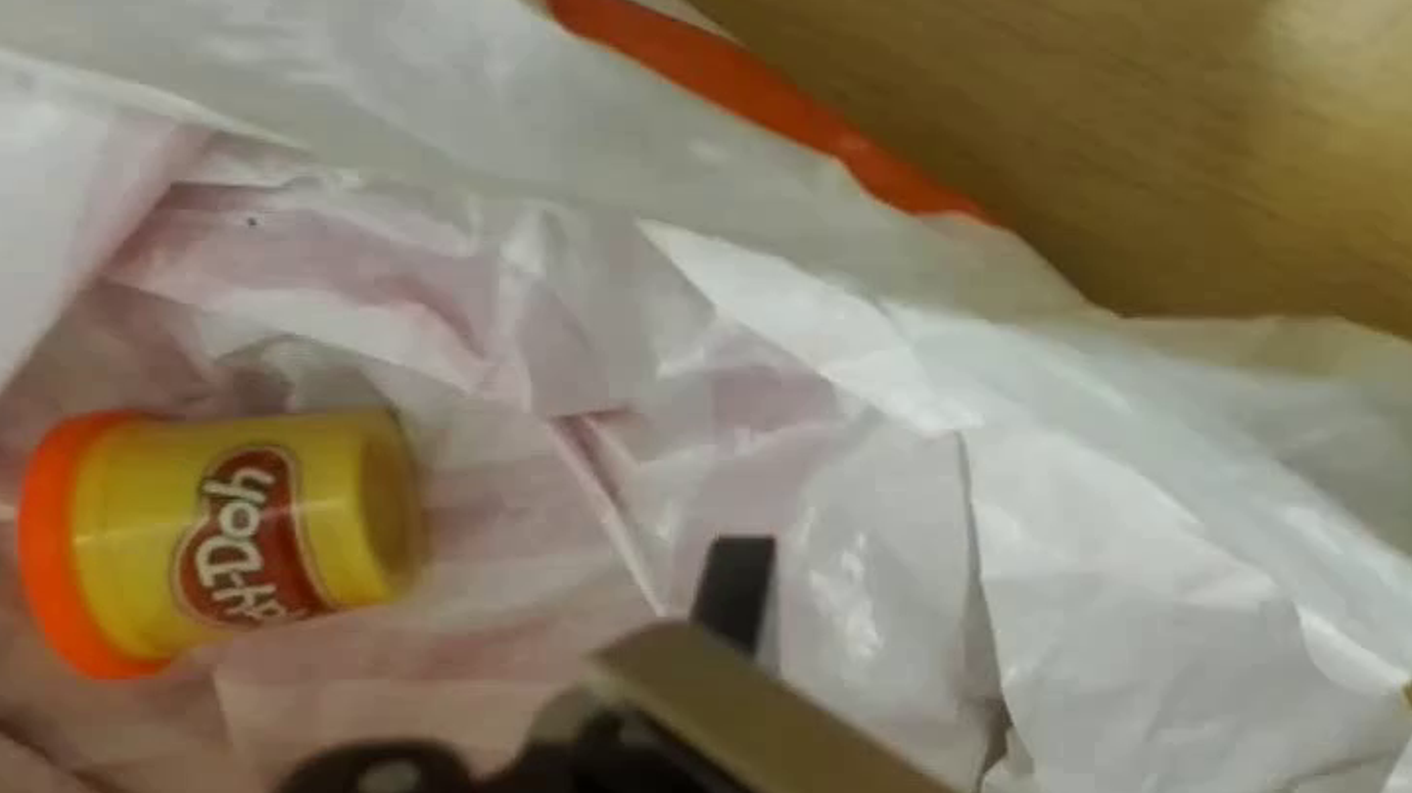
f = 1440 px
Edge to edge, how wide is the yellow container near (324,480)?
About 4.0 centimeters
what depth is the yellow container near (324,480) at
About 25.9 centimeters
